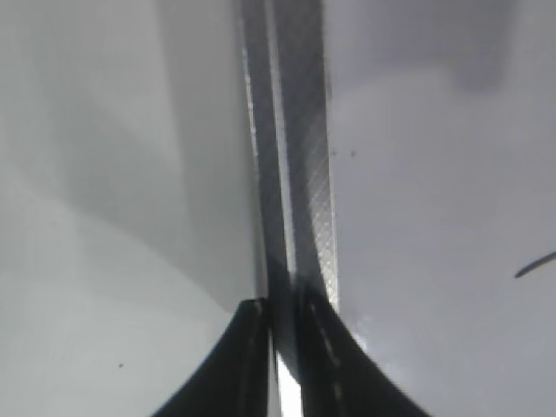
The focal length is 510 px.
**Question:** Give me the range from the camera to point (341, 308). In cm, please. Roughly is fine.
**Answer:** 13

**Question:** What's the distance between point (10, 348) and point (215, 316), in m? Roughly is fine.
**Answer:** 0.05

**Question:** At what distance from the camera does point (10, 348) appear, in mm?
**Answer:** 135

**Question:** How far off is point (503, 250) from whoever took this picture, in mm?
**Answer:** 134

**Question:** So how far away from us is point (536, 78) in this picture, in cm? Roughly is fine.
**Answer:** 12

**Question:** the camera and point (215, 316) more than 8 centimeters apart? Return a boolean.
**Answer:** true

